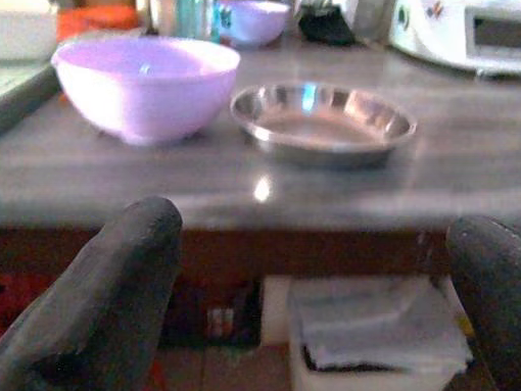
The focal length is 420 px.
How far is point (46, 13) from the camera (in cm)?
43.4
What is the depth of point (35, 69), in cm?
42.3
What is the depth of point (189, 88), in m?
0.28
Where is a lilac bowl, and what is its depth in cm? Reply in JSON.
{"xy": [149, 91], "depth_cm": 27.4}
